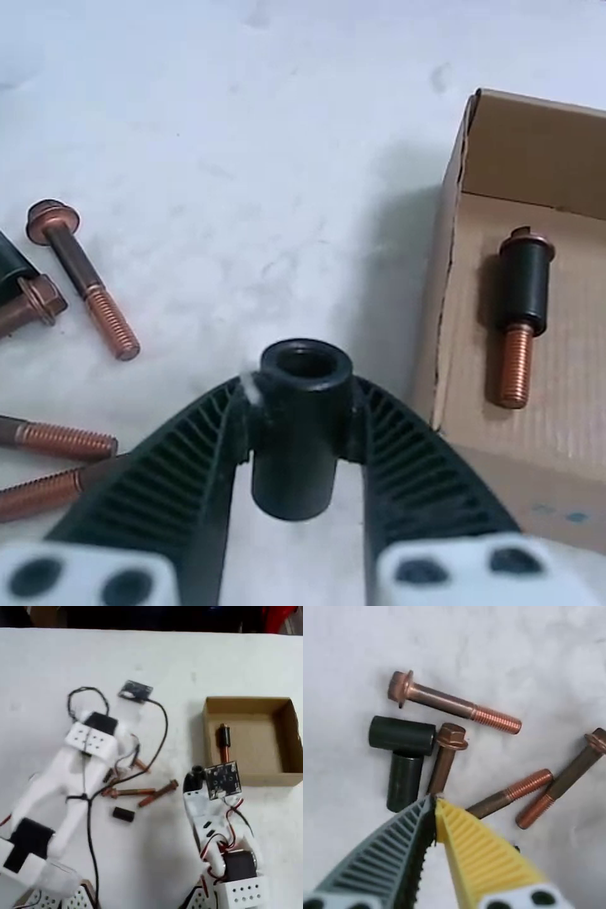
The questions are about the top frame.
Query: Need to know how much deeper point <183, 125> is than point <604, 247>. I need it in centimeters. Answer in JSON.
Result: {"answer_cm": 4.2}
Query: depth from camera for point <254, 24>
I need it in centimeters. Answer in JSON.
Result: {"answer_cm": 33.4}
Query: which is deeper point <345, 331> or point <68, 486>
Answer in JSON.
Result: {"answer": "point <345, 331>"}
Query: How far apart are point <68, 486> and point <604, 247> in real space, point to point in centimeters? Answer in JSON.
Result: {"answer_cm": 22.2}
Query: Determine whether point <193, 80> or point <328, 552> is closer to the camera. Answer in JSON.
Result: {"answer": "point <328, 552>"}
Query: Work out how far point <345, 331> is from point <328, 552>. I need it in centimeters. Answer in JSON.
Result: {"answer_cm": 7.8}
